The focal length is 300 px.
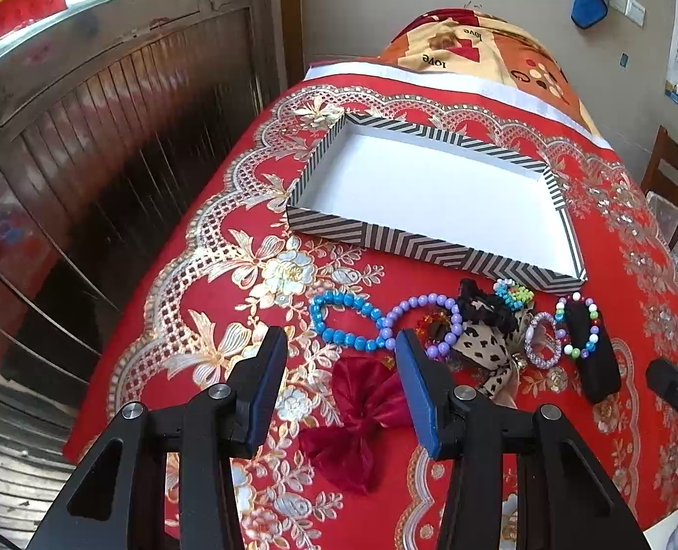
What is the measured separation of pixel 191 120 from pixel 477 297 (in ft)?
1.77

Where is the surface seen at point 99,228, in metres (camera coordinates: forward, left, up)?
(0.309, 0.323, 0.060)

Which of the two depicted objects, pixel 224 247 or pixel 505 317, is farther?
pixel 224 247

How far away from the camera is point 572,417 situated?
0.648 feet

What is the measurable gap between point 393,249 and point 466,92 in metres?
0.41

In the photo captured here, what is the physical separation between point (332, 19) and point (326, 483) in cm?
100.3

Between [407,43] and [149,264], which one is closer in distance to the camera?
[149,264]

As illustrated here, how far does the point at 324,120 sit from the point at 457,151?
0.745 feet

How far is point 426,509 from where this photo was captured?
0.17 metres

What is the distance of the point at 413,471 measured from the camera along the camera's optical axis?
18.8cm

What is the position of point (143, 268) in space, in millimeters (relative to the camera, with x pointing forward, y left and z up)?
(414, 316, 9)

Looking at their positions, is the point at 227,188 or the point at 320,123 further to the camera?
the point at 320,123

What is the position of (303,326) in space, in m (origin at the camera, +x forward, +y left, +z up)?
(0.258, 0.031, -0.044)

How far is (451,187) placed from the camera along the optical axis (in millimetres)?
365

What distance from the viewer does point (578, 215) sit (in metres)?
0.35

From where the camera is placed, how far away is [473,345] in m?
0.22

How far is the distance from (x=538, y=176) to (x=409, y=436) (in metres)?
0.42

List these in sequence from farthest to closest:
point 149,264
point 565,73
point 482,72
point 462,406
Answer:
point 565,73
point 482,72
point 149,264
point 462,406

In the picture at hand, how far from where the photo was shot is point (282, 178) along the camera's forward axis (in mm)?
372

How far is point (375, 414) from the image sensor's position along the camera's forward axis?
0.653 ft

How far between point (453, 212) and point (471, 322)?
0.17 metres

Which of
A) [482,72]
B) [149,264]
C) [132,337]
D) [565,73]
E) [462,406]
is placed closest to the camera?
[462,406]

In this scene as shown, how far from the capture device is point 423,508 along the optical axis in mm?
169
